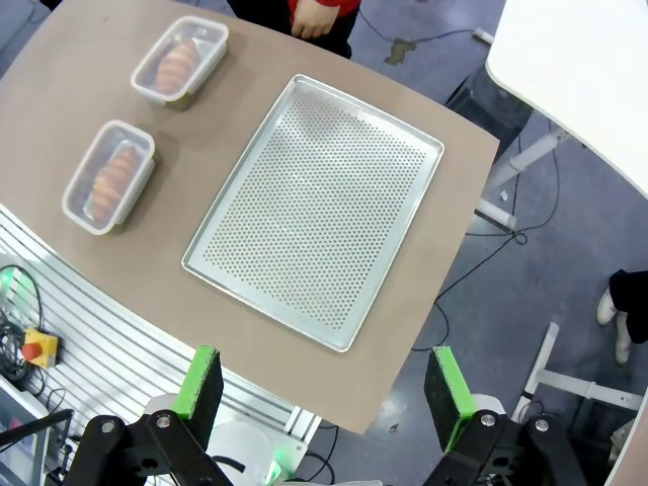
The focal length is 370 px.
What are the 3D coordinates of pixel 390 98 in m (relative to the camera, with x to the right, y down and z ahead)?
(0.123, -0.286, 0.645)

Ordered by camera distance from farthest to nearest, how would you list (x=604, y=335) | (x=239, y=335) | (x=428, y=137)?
(x=604, y=335) → (x=428, y=137) → (x=239, y=335)

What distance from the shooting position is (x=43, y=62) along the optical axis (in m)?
0.63

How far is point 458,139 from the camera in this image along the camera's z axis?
25.17 inches

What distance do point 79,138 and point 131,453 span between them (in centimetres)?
74.4

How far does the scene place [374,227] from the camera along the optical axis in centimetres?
60.7

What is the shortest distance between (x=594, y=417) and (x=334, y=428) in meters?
1.39

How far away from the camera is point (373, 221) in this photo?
609 mm

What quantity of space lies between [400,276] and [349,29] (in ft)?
2.92

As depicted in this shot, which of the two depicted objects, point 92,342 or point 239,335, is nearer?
point 239,335

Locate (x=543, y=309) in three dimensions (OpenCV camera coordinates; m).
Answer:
(1.029, 0.278, 1.505)

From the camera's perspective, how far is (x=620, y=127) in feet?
2.21

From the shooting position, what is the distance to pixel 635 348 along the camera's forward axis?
1501mm

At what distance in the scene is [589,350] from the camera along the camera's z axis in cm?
148.6

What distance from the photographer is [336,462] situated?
1.39 meters

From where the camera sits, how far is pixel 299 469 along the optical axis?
54.16 inches

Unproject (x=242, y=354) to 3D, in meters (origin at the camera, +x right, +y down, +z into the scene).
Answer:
(-0.134, 0.170, 0.570)

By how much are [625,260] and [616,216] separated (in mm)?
256

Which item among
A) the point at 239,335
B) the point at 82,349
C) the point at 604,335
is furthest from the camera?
the point at 604,335

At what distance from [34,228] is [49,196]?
0.234 feet

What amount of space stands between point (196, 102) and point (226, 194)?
199 mm

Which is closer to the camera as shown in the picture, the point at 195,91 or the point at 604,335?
the point at 195,91

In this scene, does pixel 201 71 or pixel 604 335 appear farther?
pixel 604 335
